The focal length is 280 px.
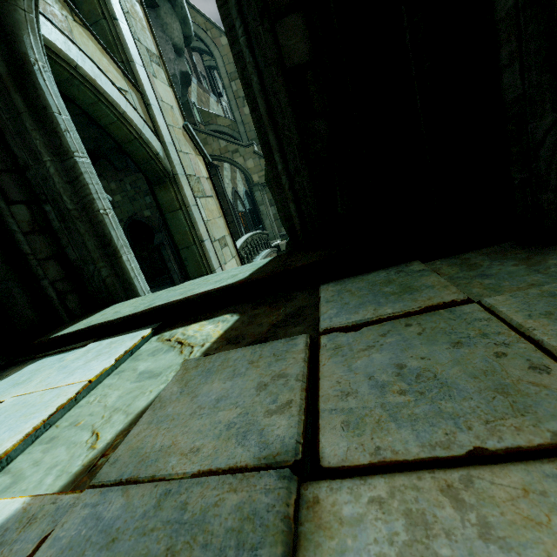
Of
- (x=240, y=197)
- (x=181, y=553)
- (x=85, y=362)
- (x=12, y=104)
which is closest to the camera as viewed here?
(x=181, y=553)

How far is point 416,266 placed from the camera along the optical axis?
1991mm

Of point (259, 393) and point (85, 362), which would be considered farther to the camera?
point (85, 362)

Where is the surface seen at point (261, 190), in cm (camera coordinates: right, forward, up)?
(-133, 2191, 695)

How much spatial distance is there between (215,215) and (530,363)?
8894 millimetres

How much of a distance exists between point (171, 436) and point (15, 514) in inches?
23.5

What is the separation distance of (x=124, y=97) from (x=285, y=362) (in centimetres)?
712

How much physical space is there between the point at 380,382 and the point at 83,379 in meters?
2.08

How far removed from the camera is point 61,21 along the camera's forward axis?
4770 millimetres

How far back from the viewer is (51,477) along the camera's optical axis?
4.08 feet

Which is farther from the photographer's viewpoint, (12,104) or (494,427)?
(12,104)

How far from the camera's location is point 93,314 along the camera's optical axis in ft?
11.8

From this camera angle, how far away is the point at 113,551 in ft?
2.44

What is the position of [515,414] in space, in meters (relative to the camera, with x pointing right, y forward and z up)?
(0.67, 0.78, -0.38)

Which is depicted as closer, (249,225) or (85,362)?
(85,362)

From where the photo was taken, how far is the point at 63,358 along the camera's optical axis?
276 cm

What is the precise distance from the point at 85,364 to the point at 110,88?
5.76 metres

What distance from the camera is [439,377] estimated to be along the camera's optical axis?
3.27ft

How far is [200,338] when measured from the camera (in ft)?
7.41

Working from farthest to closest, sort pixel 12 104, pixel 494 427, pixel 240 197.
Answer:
pixel 240 197 > pixel 12 104 > pixel 494 427

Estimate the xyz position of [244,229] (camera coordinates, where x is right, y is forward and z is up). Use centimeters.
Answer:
(-350, 2834, 500)

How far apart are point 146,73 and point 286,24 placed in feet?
19.9

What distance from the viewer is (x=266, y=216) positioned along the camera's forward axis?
2233 centimetres
